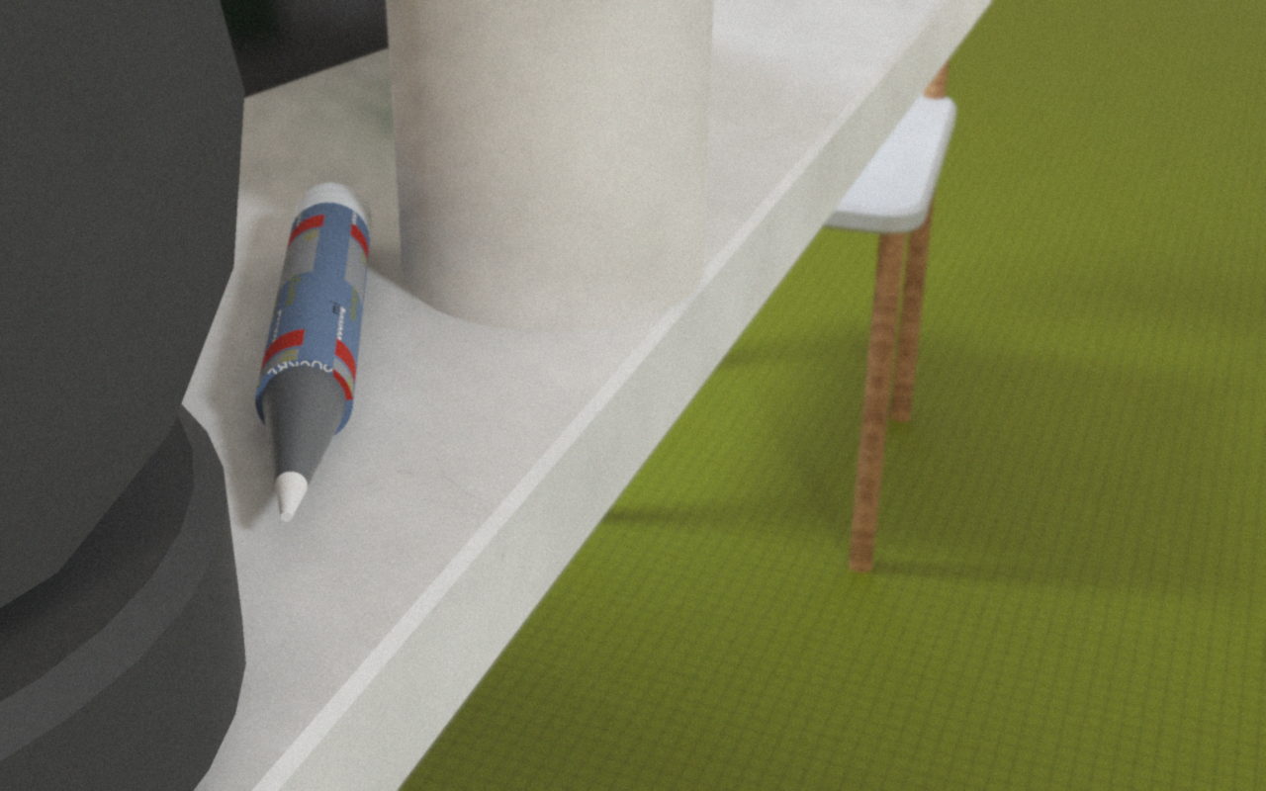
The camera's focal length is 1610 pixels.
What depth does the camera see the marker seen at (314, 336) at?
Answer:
11.9 in
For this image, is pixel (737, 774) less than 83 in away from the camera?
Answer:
yes
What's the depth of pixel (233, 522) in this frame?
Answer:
11.0 in
